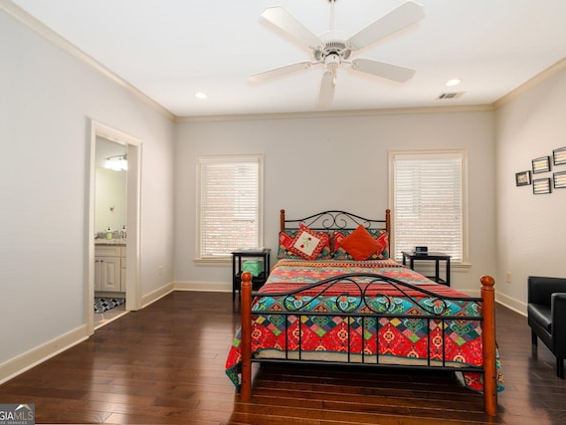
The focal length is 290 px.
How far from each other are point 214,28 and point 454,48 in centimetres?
229

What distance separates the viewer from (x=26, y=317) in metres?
2.43

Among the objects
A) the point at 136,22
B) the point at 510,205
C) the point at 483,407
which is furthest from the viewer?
the point at 510,205

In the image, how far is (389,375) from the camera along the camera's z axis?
7.39 feet

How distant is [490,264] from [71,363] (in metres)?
5.26

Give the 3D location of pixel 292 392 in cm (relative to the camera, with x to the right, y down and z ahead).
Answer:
(7, 129, 205)

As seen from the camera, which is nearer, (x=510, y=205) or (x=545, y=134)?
(x=545, y=134)

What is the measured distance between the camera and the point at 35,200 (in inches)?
98.3

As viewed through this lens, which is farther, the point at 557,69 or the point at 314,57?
the point at 557,69

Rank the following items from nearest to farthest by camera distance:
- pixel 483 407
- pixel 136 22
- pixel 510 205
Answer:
1. pixel 483 407
2. pixel 136 22
3. pixel 510 205

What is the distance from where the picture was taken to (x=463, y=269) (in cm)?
431

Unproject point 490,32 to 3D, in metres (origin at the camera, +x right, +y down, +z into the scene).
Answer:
(1.85, -1.60, 2.52)

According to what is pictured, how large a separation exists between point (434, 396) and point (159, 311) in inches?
128

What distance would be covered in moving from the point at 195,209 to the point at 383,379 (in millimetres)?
3724

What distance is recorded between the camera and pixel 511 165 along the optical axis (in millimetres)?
3859

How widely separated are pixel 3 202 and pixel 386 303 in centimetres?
298

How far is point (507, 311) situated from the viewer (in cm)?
372

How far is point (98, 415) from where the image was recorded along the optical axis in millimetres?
1843

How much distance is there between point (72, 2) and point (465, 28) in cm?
321

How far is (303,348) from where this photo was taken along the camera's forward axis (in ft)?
6.84

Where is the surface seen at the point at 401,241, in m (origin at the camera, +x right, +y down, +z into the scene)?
(1.86, 0.45, 4.46)

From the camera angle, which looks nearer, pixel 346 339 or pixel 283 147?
pixel 346 339

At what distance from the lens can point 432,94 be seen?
152 inches
